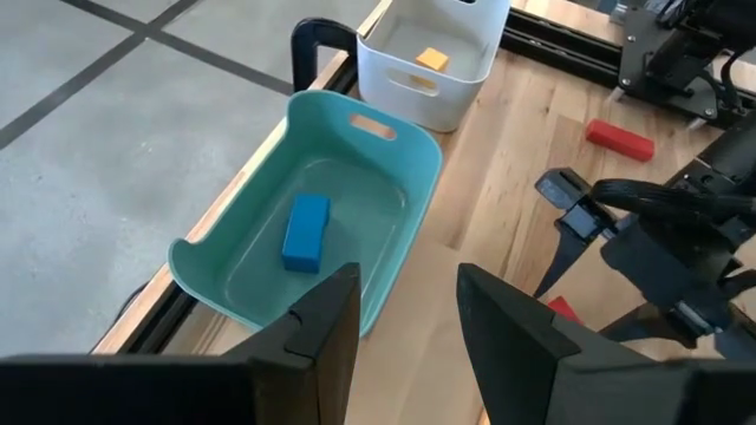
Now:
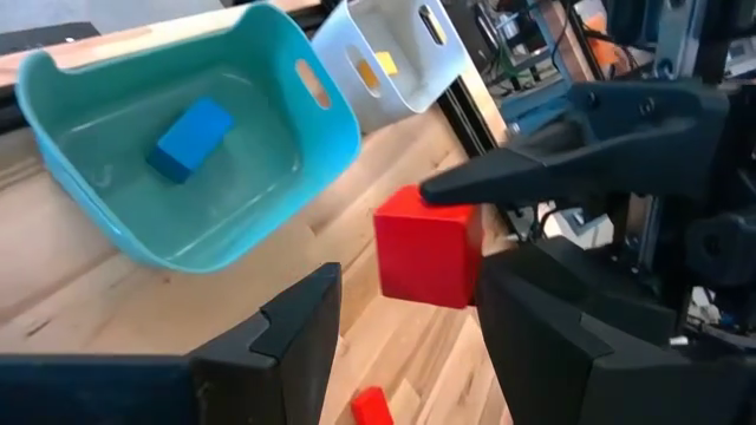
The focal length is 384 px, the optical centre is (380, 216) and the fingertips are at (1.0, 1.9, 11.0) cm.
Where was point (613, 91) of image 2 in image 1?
out of view
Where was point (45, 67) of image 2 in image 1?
[182, 250]
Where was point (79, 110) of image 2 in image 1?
[224, 263]
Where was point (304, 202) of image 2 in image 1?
[416, 225]
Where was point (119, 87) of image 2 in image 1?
[240, 229]
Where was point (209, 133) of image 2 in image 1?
[316, 220]
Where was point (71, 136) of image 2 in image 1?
[230, 285]
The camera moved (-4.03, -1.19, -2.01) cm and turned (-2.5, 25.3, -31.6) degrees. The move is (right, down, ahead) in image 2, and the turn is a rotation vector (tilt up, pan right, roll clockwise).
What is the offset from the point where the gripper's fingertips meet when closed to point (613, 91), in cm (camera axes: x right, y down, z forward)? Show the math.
Match in image 1: out of view, so can't triangulate
Depth by eye ~ 13.8 cm
Right of the camera = (x - centre x) * depth / focal length = (613 - 380) * 13.8 / 384 = 8.4 cm
Down from the camera = (y - centre y) * depth / focal length = (91 - 216) * 13.8 / 384 = -4.5 cm
Offset = (right, down, depth) - fingertips = (8.4, -4.5, 13.8) - (1.0, 1.9, 11.0) = (7.4, -6.4, 2.8) cm
Is that point where the fingertips would close? no
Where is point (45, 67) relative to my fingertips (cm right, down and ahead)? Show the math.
Match in image 1: (182, 250)
Lens distortion: small
Corrected for the turn = (182, 250) rotated by (2.5, -25.3, 31.6) degrees = (-87, 26)
Shift in x = -87 - 45 = -132 px
Pixels from centre = -87 - 380 = -467 px
Depth = (focal length * move right - pixels from centre * move ahead) / shift = (384 * (-4.03) - (-467) * (-2.01)) / (-132) = (-1547.52 - 938.67) / (-132) = -2486.19 / (-132) = 18.8 cm
Right of the camera ~ -16.6 cm
Down from the camera ~ -7.4 cm
Offset = (right, down, depth) - fingertips = (-16.6, -7.4, 18.8) - (1.0, 1.9, 11.0) = (-17.6, -9.3, 7.8) cm
Is that point where the fingertips would close? no
